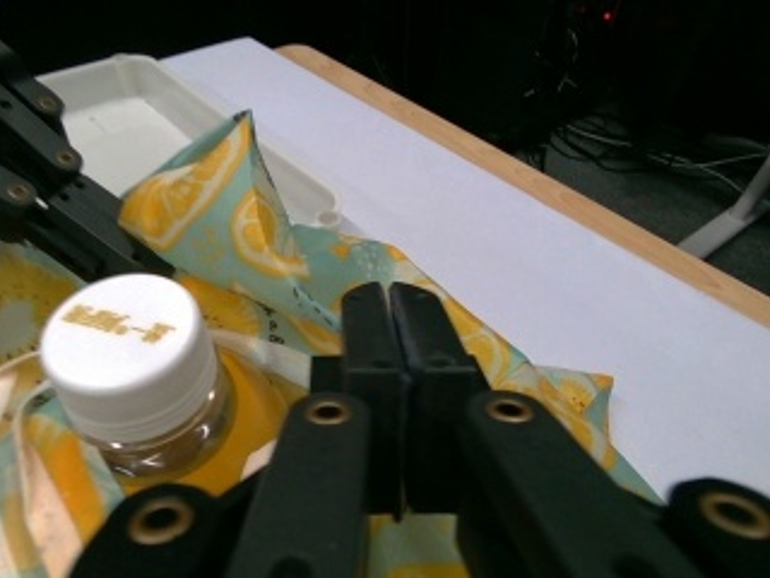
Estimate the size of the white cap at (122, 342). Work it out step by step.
True size ~ 3.3 cm
Opposite edges: (94, 285), (167, 432)
Apparent size = sqrt((167 - 94)**2 + (432 - 285)**2) = 164 px
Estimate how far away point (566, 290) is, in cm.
34.4
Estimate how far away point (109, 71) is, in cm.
48.9
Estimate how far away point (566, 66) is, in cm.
173.1
